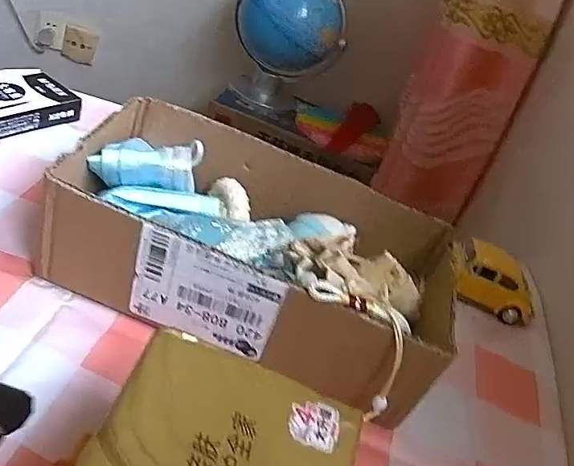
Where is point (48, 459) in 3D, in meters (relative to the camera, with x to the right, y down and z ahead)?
(-0.100, 0.096, 0.228)

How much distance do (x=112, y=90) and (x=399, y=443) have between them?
1.258m

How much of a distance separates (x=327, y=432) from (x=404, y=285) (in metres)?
0.145

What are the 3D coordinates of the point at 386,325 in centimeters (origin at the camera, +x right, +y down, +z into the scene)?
(4.8, 4.3, 28.2)

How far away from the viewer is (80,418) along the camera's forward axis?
0.826 feet

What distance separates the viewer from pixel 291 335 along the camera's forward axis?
295mm

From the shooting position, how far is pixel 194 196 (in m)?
0.342

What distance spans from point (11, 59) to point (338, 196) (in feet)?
4.252

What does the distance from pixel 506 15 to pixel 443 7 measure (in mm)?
145

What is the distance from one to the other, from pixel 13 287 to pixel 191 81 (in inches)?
43.21

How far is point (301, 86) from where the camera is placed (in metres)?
1.286

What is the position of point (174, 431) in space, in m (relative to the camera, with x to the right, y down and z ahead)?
(-0.038, 0.068, 0.195)

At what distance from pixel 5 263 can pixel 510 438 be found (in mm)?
327

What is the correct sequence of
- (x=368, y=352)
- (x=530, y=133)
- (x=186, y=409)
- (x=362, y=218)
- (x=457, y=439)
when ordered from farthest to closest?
(x=530, y=133)
(x=362, y=218)
(x=457, y=439)
(x=368, y=352)
(x=186, y=409)

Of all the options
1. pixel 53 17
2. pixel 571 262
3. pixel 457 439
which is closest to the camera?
pixel 457 439

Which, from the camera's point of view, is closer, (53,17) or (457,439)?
(457,439)

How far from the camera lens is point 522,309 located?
1.497 feet

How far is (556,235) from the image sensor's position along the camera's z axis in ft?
1.822

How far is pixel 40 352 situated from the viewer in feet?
0.901

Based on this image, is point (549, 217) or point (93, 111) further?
point (549, 217)

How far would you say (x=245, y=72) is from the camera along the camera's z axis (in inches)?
51.03

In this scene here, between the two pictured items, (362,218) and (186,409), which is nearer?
(186,409)

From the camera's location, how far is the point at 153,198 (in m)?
0.335
